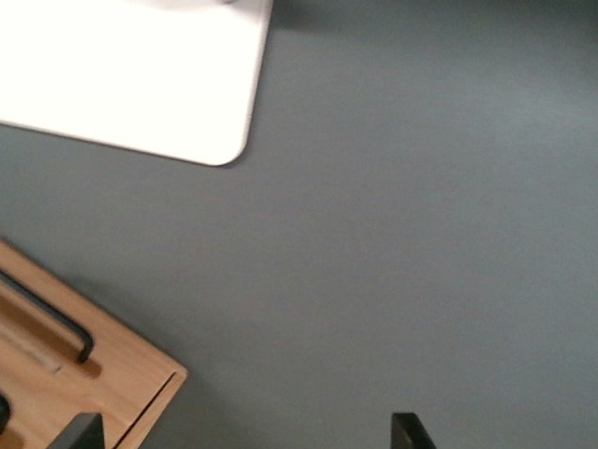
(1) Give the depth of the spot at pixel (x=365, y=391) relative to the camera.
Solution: Along the camera's viewing axis, the spot at pixel (x=365, y=391) is 62.3 cm out.
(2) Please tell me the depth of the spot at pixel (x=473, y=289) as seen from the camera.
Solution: Measured from the camera, the spot at pixel (x=473, y=289) is 60.0 cm away.
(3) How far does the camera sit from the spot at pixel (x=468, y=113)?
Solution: The spot at pixel (x=468, y=113) has a depth from the camera of 57.5 cm.
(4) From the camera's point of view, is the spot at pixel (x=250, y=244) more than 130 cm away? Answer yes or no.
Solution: no
